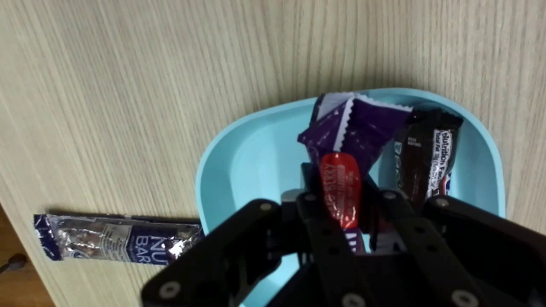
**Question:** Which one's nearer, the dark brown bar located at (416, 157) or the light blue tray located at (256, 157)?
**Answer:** The dark brown bar is closer.

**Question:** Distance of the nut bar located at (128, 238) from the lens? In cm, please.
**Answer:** The depth is 26.2 cm.

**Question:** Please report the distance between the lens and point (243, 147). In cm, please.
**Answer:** That's 23.0 cm.

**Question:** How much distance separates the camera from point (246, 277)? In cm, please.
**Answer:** It's about 10.7 cm away.

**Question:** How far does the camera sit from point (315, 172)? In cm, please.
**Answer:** That's 15.5 cm.

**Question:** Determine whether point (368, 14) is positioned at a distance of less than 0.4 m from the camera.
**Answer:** yes

